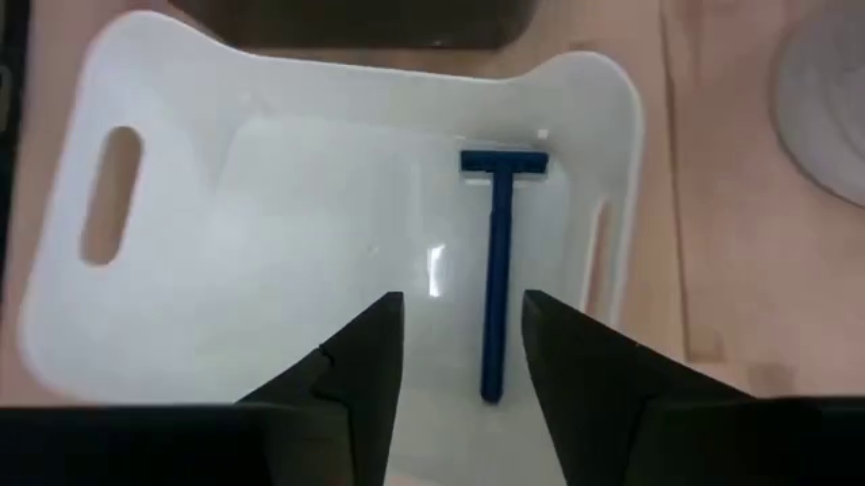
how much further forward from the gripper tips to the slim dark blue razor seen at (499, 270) Roughly 88 millimeters
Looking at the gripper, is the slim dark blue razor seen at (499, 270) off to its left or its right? Right
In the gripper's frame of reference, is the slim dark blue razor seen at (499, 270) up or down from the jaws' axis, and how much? Down: 27 millimeters
